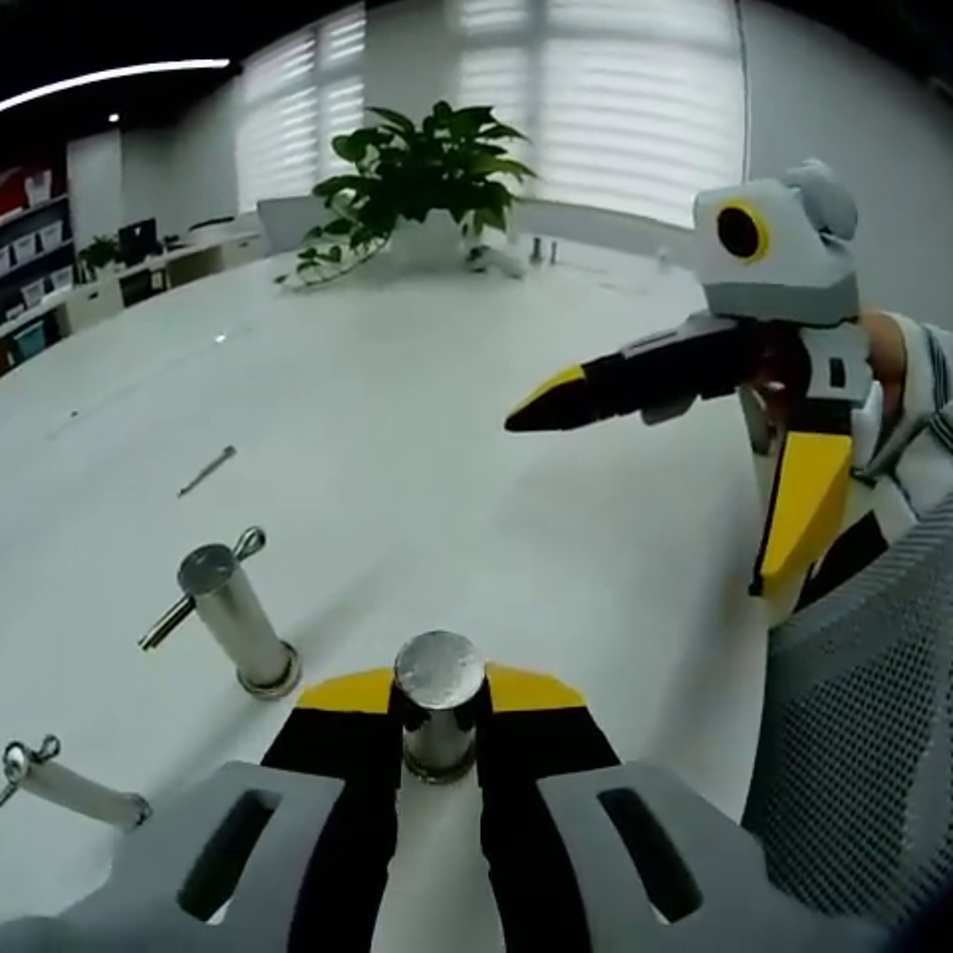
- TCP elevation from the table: 3.3 centimetres
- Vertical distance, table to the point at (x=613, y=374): 7.7 centimetres
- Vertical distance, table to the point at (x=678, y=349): 9.6 centimetres
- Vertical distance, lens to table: 15.1 centimetres
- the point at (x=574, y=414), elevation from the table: 5.6 centimetres
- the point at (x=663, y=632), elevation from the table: 0.0 centimetres
